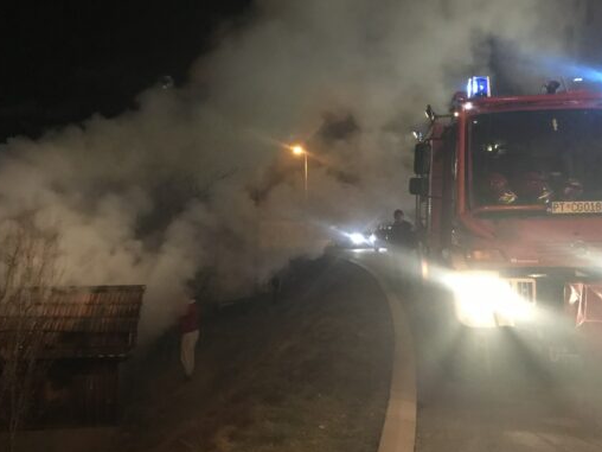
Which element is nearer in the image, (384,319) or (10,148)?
(384,319)

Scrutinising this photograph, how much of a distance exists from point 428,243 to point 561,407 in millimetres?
3448

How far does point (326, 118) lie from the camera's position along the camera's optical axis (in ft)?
46.8

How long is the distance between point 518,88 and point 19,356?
12749 millimetres

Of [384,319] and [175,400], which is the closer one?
[384,319]

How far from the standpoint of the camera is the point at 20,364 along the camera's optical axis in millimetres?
10432

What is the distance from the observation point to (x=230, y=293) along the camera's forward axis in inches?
758

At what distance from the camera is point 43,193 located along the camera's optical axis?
42.5 ft

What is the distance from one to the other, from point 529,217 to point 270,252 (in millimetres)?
13723

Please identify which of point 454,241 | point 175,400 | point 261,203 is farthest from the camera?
point 261,203

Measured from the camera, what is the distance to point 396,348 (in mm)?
7080

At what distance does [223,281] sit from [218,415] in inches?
508

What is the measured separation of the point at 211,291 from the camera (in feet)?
61.4

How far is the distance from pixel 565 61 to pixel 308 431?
1752 cm

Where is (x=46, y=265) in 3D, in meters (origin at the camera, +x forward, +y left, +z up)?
(11.63, 4.35, -0.66)

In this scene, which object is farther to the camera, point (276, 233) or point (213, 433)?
point (276, 233)

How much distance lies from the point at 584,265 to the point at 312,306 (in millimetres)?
7333

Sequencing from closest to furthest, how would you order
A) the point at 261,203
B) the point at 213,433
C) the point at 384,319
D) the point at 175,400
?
the point at 213,433, the point at 384,319, the point at 175,400, the point at 261,203

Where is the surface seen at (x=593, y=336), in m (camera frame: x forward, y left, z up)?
(5.47, -2.42, -0.91)

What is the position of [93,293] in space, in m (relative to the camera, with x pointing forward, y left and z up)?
(12.47, 3.82, -1.23)

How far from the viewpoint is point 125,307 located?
1268 centimetres

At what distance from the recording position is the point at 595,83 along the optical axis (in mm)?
7475

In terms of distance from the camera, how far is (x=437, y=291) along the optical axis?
29.0 feet
